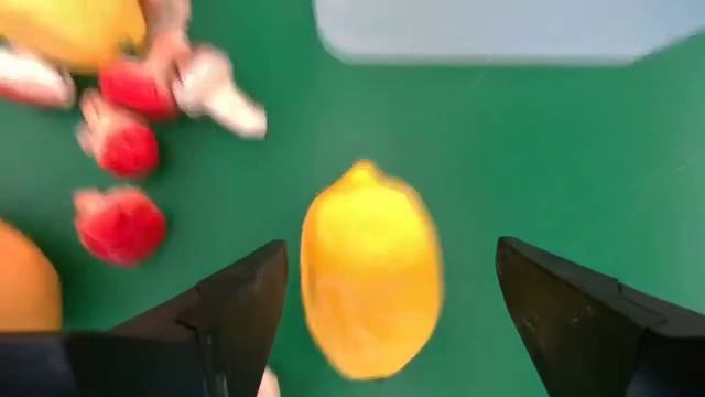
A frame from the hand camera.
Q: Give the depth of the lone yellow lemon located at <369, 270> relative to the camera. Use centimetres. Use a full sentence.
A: In this image, the depth of the lone yellow lemon located at <369, 270> is roughly 13.0 cm.
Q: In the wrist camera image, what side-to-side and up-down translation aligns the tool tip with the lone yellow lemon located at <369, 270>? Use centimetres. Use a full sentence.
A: For a straight-on approach to the lone yellow lemon located at <369, 270>, shift the end effector 0.4 cm to the left and 1.4 cm down.
